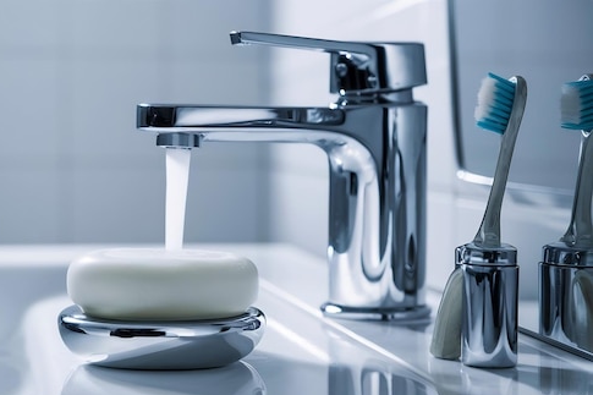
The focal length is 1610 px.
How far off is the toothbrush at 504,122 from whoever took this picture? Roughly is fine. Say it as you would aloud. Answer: eight hundred forty-six millimetres
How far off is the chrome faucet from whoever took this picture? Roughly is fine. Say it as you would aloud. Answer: one thousand twelve millimetres
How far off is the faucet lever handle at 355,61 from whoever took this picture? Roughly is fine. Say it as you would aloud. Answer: nine hundred ninety-four millimetres
